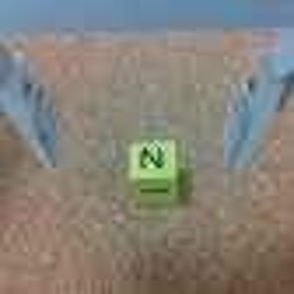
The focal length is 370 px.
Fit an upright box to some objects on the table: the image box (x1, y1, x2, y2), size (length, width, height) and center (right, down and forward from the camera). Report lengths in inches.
green letter cube: [130, 140, 178, 203], [1.4, 1.4, 1.4], [0.2, 0.8, 11.0] in

